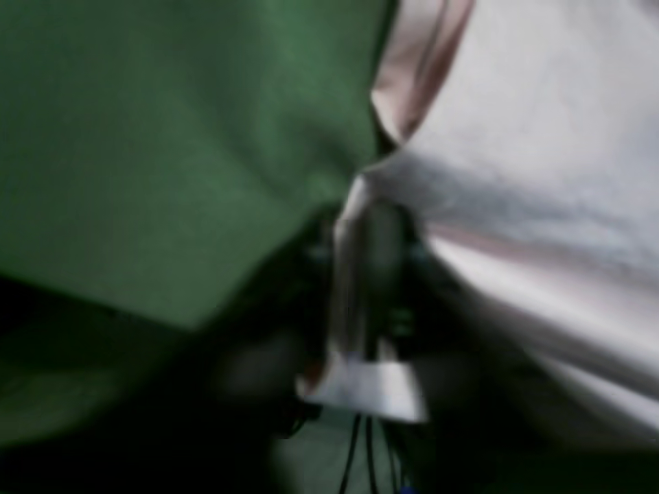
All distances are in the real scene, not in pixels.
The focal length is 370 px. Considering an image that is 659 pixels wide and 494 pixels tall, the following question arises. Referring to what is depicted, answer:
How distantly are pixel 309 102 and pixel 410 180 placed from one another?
36 mm

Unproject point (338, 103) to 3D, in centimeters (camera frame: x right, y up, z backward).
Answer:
(0.3, 4.0, -10.5)

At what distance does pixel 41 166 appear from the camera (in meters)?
0.094

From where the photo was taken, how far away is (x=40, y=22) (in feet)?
0.288

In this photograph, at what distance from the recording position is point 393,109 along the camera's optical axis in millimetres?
106

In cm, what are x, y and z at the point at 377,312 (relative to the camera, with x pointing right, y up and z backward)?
(1.3, -1.7, -9.5)

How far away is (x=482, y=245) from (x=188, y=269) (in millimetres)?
92

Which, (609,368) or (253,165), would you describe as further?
(609,368)

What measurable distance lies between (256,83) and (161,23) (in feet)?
0.081

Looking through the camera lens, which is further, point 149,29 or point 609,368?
point 609,368

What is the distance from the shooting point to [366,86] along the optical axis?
4.13 inches

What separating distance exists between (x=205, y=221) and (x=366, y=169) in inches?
1.86

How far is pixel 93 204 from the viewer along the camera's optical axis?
0.098 m

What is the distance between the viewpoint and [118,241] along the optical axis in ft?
0.331

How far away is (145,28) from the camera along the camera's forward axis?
9.1 centimetres

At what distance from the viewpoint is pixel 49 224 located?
97 mm

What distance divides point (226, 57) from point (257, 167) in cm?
2.8

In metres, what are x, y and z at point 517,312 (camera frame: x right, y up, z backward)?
(0.067, -0.023, -0.127)

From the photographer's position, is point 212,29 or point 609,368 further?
point 609,368

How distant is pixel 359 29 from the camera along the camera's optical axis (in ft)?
0.330

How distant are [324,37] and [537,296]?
109 mm
